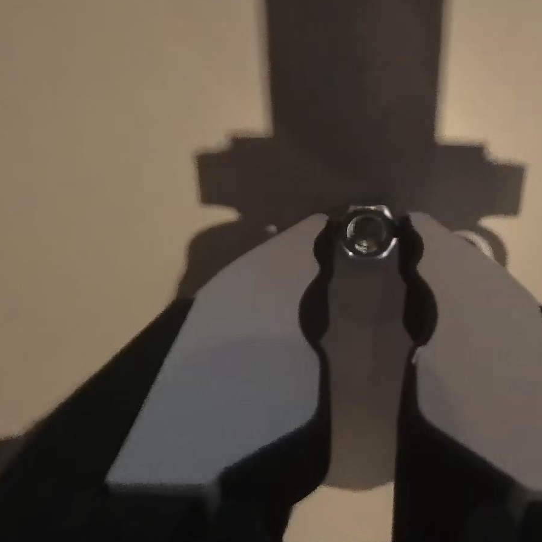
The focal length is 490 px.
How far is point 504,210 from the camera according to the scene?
0.451 ft

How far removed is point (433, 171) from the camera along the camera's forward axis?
138 millimetres

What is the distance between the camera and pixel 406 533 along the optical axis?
189 mm

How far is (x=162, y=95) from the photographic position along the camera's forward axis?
147mm

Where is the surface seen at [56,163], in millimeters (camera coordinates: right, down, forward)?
(-62, -33, 162)

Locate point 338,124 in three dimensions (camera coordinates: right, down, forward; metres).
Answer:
(0.021, -0.043, 0.139)

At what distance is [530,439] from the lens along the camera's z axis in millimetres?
64

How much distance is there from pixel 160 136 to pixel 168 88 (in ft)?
0.05

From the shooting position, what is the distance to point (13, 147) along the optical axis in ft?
0.54

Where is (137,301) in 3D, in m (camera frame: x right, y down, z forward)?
(-0.042, 0.010, 0.176)

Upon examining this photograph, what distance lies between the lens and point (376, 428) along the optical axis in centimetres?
17.7

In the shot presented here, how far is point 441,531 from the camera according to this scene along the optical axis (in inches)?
6.72

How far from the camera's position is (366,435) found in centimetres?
18.0
